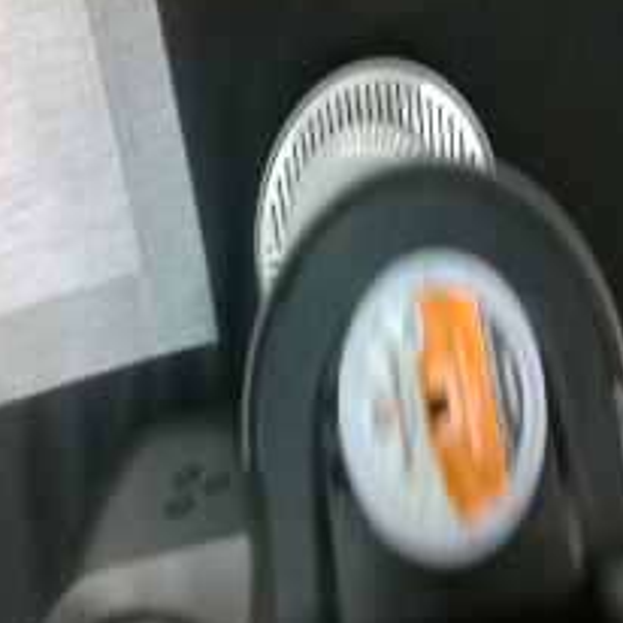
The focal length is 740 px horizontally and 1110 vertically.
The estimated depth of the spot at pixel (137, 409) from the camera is 19.8 inches.
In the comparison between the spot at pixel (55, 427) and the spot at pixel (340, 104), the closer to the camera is the spot at pixel (340, 104).
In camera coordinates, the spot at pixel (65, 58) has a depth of 17.7 inches.
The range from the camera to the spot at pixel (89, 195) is 18.5 inches.
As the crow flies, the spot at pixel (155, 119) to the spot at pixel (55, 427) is 6.3 inches.
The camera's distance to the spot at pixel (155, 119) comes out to 18.0 inches.
